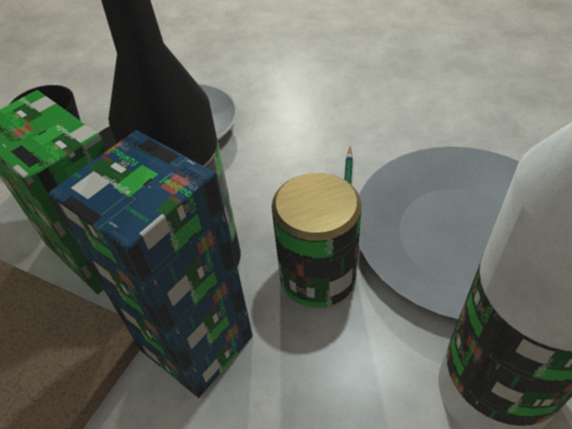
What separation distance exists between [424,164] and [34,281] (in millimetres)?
420

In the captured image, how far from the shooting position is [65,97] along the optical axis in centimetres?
60.3

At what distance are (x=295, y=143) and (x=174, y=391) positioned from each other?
327mm

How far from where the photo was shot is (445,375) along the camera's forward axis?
0.401 metres

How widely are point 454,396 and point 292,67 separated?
51.0cm

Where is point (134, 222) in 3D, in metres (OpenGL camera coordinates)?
(-0.084, -0.005, -0.286)

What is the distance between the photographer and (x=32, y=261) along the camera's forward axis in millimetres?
536

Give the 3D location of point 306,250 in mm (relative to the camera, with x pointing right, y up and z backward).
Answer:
(16, -29, -411)

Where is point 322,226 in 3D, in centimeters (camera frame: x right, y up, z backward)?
(2.8, -0.9, -40.1)

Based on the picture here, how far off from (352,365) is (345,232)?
4.80 inches

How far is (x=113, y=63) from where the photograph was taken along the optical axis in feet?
2.549

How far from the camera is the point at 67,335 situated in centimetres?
45.4

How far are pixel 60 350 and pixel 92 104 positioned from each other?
1.268 ft

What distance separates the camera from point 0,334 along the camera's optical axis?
458 millimetres

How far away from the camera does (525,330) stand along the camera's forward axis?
0.280 metres

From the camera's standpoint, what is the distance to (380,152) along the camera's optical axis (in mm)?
614

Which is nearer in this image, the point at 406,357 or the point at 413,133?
the point at 406,357

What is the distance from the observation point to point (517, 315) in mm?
279

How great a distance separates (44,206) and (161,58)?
0.159m
